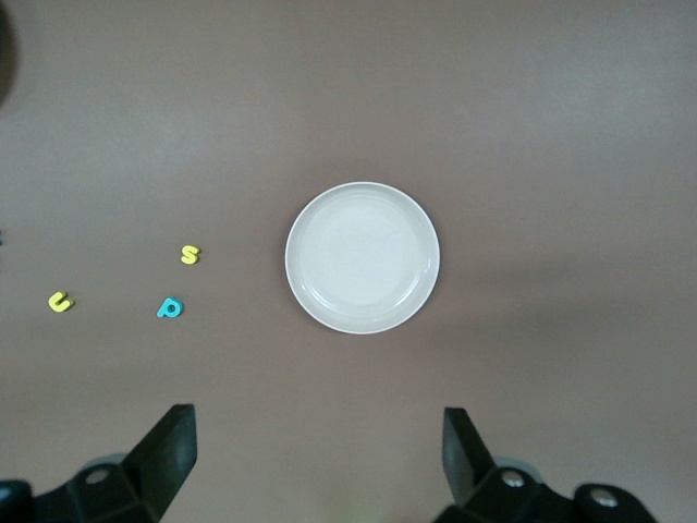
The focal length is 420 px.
Does the plate at [362, 247] lie on the left-hand or right-hand side of the gripper?
Hmm, right.

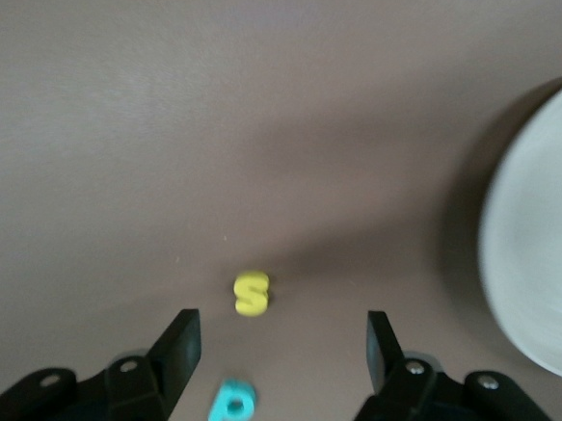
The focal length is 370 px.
Does the plate at [547, 238] lie on the left-hand or right-hand side of the gripper?
Hmm, right.

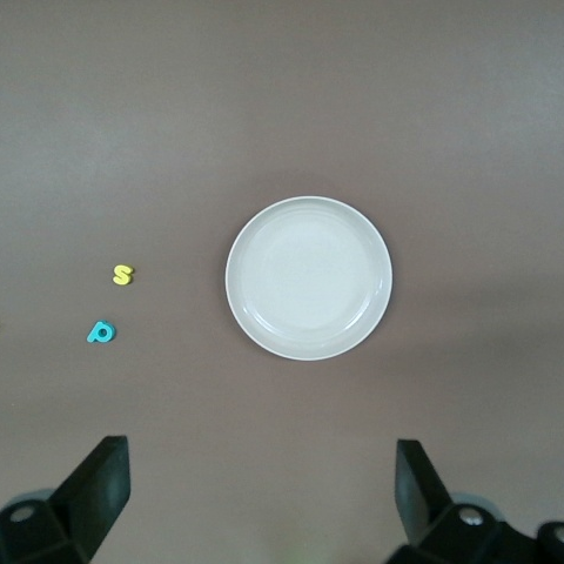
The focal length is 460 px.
Does the plate at [308, 267] lie on the left-hand or right-hand side of the gripper?
Hmm, right.

